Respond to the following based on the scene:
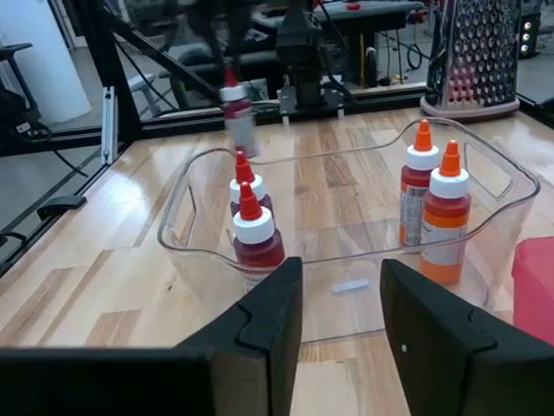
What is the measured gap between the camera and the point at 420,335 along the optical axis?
72 millimetres

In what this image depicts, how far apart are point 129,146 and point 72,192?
0.184m

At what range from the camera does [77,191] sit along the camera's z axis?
59.4 cm

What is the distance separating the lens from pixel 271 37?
114.9 cm

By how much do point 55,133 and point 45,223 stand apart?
37.6cm

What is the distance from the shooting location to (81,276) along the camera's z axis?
0.404 meters

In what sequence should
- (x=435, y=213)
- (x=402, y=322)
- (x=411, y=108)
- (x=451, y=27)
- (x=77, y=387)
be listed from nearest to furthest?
(x=77, y=387)
(x=402, y=322)
(x=435, y=213)
(x=451, y=27)
(x=411, y=108)

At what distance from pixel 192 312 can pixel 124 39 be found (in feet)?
1.993

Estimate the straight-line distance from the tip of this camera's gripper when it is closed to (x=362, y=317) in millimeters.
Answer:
207

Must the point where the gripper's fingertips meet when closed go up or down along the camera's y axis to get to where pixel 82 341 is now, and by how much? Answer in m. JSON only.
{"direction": "down", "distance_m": 0.092}

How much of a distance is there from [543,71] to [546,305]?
4706mm

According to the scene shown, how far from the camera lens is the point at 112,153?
70.2 centimetres

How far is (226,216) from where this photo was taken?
465 millimetres

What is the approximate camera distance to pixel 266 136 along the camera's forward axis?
2.285 ft

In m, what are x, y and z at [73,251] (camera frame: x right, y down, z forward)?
(-0.234, 0.050, 0.450)

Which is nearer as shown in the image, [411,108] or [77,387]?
[77,387]

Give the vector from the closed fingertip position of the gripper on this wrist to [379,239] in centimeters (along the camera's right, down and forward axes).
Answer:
(8.6, 1.4, 27.2)

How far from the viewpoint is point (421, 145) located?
0.280 m

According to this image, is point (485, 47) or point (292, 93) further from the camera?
point (292, 93)

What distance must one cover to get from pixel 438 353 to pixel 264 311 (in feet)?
0.108

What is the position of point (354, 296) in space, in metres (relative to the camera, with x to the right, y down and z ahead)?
(0.067, 0.076, 0.317)

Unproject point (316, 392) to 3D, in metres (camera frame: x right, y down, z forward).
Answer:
(0.027, 0.124, 0.248)

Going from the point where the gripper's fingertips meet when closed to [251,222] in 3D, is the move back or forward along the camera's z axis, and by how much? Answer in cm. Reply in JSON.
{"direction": "forward", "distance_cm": 14.9}

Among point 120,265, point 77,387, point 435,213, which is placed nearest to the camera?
point 77,387

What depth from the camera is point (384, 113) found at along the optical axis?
713 mm

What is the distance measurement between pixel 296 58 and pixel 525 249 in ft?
1.834
